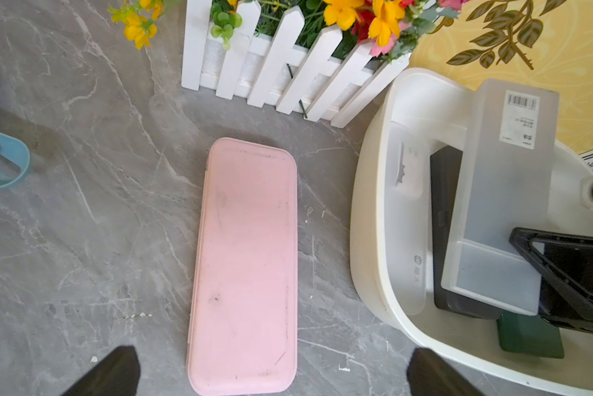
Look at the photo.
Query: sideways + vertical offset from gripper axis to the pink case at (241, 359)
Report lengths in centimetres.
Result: left by 2.1 centimetres; down by 11.8 centimetres
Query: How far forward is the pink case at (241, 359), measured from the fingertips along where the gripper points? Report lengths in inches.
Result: 3.4 inches
